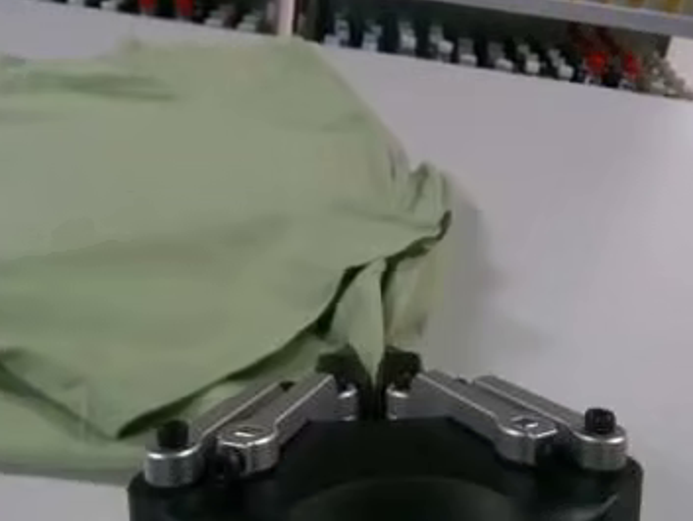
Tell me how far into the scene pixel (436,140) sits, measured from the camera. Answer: It's roughly 461 millimetres from the lens.
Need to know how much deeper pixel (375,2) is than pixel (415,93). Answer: Roughly 1009 millimetres.
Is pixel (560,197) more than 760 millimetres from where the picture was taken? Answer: Nope
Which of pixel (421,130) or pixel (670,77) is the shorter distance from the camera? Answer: pixel (421,130)
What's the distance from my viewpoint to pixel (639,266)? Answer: Depth: 356 millimetres.
